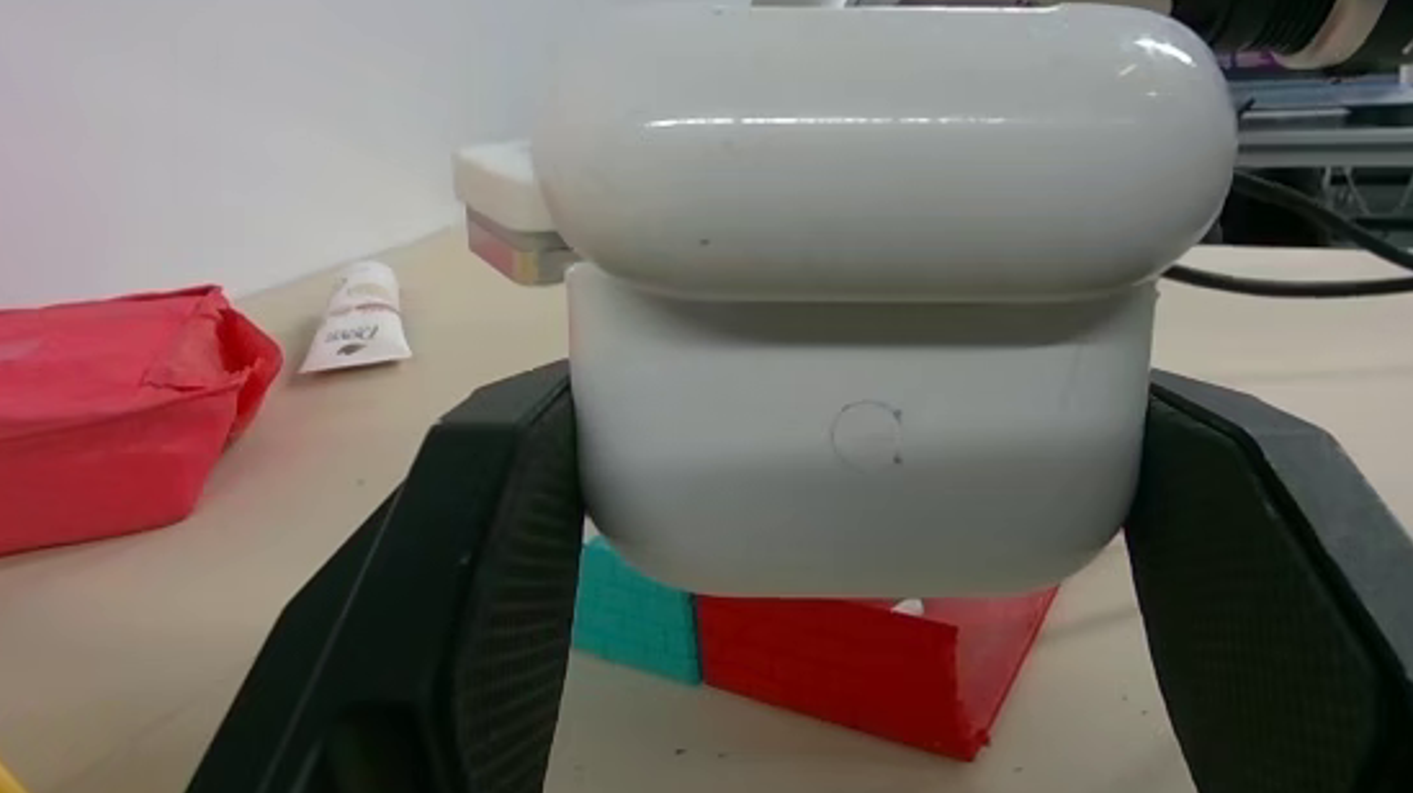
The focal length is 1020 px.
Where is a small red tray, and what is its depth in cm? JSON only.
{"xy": [925, 678], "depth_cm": 24.0}
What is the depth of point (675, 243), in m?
0.075
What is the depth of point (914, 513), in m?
0.084
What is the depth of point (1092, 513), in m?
0.084
